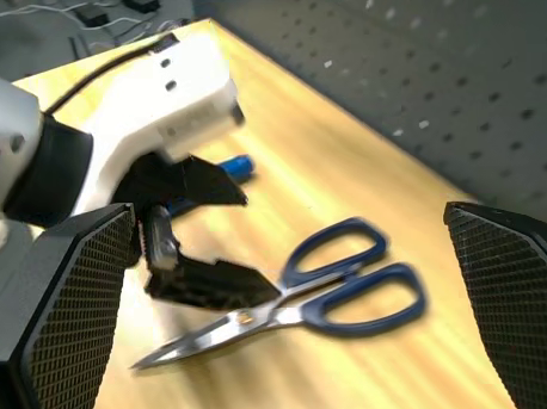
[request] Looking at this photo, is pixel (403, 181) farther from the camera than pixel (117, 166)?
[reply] Yes
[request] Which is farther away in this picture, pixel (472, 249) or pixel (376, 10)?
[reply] Pixel (376, 10)
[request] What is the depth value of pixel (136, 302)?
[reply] Around 0.310 metres
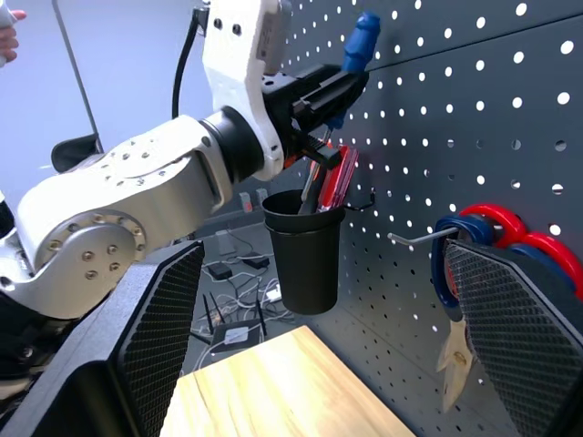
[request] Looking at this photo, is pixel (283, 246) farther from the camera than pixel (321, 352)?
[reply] No
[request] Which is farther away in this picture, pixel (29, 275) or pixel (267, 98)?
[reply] Pixel (267, 98)
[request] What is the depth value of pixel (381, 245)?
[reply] Around 0.350 metres
